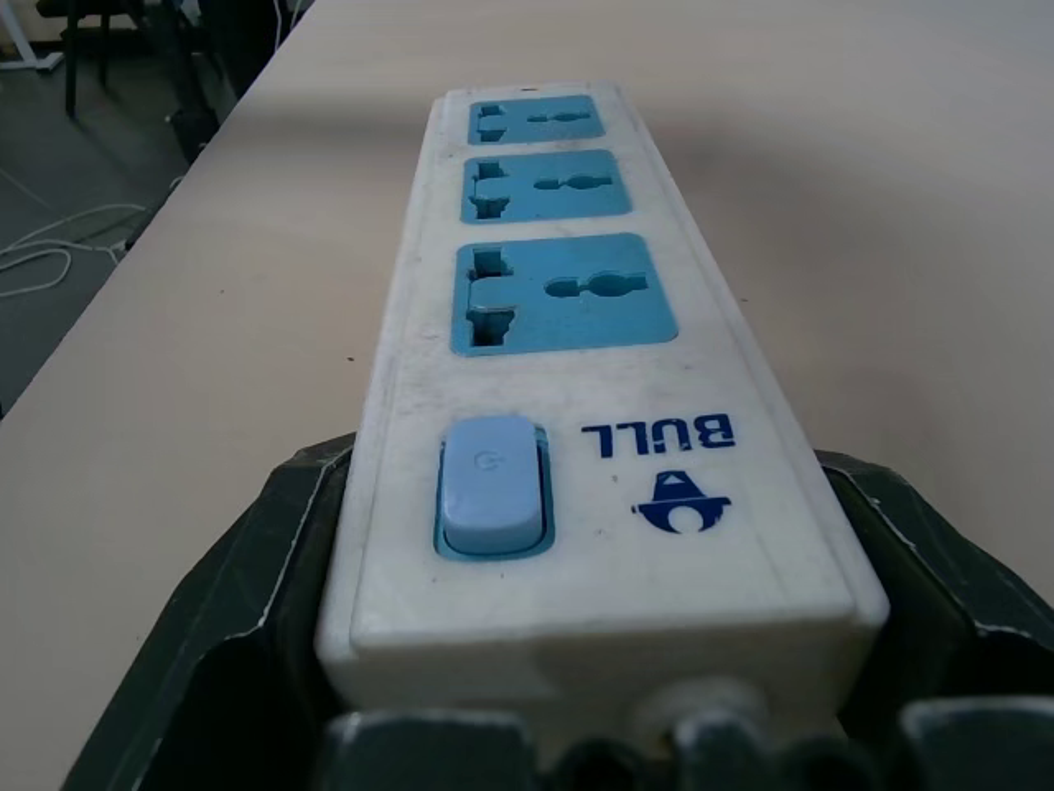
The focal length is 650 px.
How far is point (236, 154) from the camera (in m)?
0.27
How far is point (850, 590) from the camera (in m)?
0.06
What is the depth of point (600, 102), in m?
0.17
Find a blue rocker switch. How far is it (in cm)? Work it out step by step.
Pixel: (491, 510)
Opposite edges: (440, 485), (540, 485)
Apparent size = 540 - 440 = 100 px
True size ≈ 1.0 cm
Depth = focal length · true size / apparent size = 650 · 1.0 / 100 = 6.5 cm
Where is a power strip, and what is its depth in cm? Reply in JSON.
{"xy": [595, 526], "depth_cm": 6.6}
